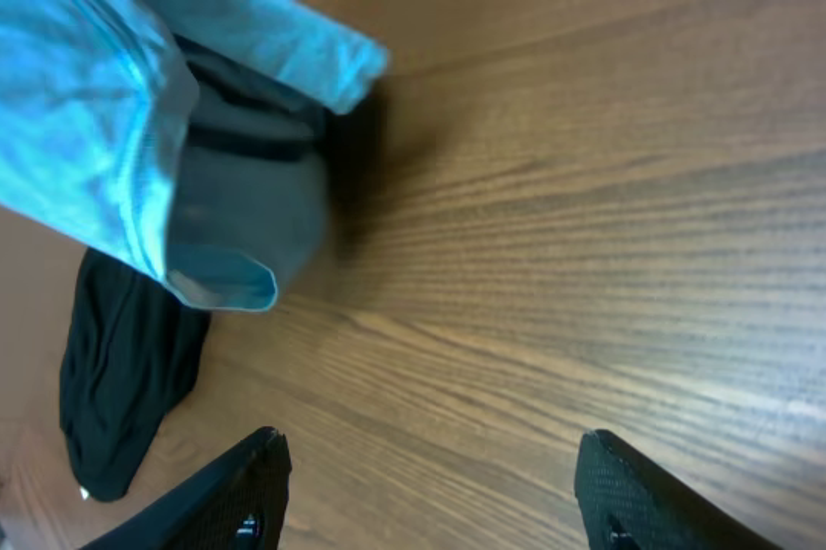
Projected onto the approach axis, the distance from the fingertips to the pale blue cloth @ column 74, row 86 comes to seven inches.
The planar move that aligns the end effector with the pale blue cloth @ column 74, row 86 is six inches to the left and two inches up.
